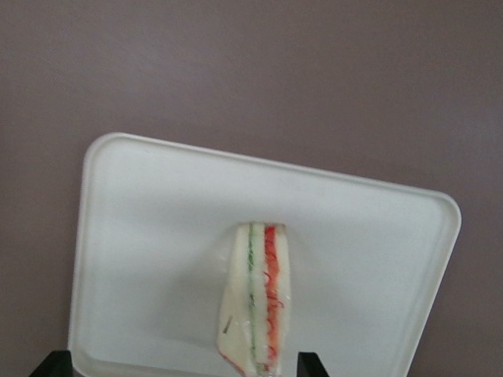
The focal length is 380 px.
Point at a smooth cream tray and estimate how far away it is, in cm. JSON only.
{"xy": [145, 249], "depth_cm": 38.9}
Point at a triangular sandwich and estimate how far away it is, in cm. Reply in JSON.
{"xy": [258, 295], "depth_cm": 34.8}
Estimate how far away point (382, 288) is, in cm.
41.2
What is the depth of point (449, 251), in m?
0.40
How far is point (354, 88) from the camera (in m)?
0.36
